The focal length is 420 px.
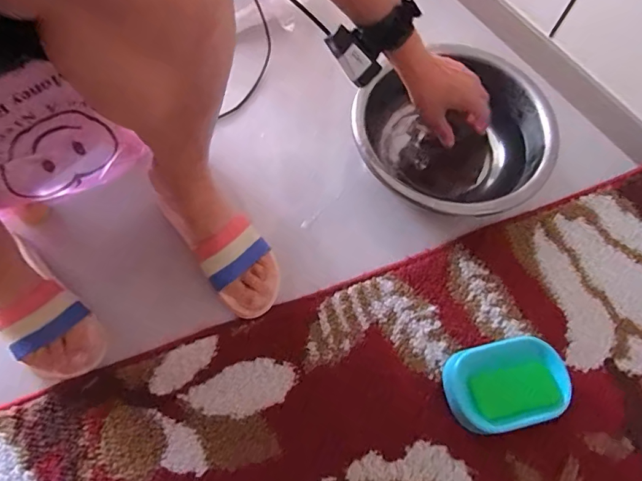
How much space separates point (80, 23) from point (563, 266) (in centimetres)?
64.5

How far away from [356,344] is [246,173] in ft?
1.11

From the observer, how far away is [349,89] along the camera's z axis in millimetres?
725

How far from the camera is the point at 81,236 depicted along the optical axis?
634mm

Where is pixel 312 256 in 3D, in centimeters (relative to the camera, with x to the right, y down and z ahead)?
(-1.3, 2.5, 68.0)

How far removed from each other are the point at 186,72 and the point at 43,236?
1.617 feet

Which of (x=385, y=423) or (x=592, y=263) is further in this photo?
(x=592, y=263)

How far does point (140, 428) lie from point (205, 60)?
0.46 metres

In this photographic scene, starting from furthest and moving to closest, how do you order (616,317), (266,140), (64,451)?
(266,140), (616,317), (64,451)

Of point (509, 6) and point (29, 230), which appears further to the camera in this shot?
point (509, 6)

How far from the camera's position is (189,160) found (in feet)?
1.47

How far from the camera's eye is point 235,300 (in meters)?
0.58

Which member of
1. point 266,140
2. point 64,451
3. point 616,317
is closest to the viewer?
point 64,451

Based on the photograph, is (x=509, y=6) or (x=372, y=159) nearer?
(x=372, y=159)

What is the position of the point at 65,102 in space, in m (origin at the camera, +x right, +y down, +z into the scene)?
(-0.302, -0.164, 0.502)

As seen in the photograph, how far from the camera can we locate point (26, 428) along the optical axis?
1.703 ft

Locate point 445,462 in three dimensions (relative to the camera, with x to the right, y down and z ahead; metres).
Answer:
(0.152, 0.271, 0.518)

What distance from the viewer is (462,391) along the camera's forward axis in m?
0.53

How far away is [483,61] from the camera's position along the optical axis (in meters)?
0.66

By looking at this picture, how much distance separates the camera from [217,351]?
561mm

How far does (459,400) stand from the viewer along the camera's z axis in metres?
0.53

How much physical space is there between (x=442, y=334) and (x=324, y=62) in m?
0.48

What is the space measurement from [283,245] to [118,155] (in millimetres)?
273
